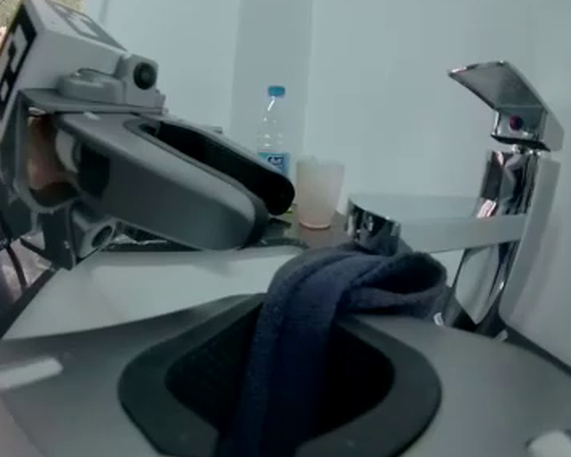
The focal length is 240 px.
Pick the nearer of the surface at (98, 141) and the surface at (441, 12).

The surface at (98, 141)

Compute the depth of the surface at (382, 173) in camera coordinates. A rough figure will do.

34 centimeters

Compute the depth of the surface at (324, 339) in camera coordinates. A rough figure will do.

9 centimeters

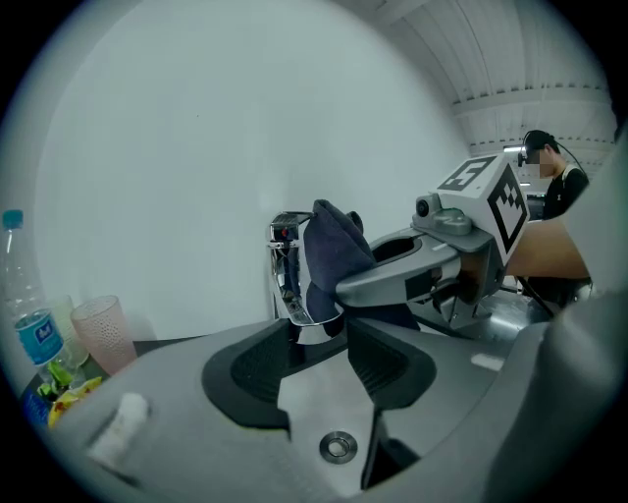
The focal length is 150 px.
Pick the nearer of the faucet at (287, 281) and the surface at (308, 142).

The faucet at (287, 281)

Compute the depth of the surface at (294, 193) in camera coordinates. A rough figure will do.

27 centimeters

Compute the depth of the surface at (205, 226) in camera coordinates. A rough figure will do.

19 centimeters

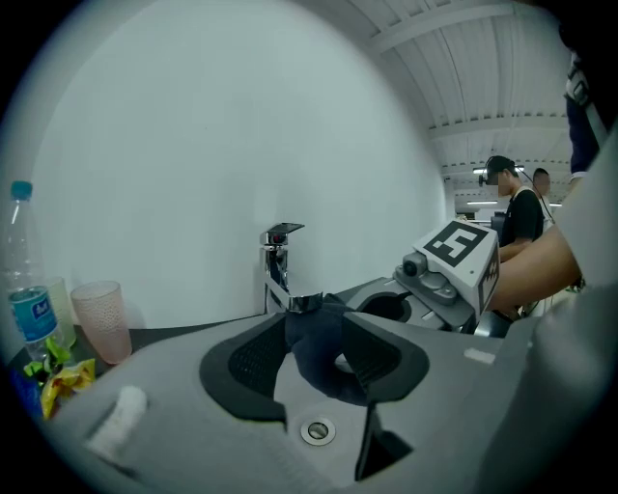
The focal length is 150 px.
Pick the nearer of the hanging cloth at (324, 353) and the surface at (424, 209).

The hanging cloth at (324, 353)

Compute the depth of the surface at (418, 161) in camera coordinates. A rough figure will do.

107 centimeters

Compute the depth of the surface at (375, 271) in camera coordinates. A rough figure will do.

58 centimeters

